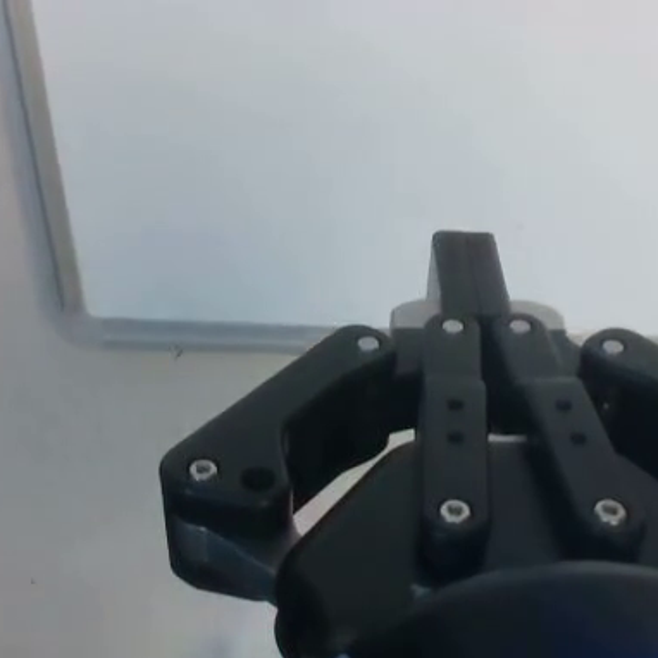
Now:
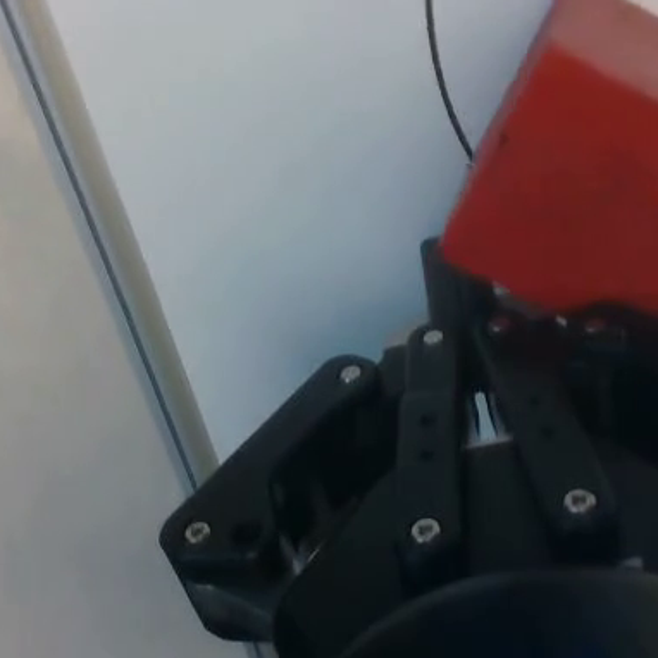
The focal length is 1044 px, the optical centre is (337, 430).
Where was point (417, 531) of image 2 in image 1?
moved
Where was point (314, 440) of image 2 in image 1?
moved
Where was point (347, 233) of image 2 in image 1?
out of view
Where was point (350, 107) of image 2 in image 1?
out of view
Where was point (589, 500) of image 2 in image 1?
moved
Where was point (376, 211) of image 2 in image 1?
out of view
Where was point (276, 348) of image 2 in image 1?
out of view
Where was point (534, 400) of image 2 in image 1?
moved
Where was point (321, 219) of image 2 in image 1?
out of view
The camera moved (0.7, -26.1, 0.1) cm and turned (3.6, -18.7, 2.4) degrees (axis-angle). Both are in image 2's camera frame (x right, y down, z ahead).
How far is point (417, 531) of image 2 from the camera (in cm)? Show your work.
Match in image 1: it moved, so can't triangulate
Depth ≈ 13.7 cm
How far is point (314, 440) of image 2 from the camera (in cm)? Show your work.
Match in image 1: it moved, so can't triangulate
Depth ≈ 17.5 cm
